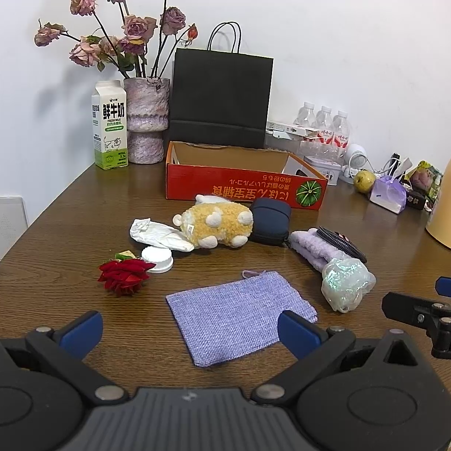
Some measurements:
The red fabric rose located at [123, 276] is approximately 5.4 cm in width.
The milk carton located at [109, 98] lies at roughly 58.1 cm from the camera.
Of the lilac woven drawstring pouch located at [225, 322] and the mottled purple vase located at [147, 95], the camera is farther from the mottled purple vase.
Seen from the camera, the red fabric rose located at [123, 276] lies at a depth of 26.5 cm.
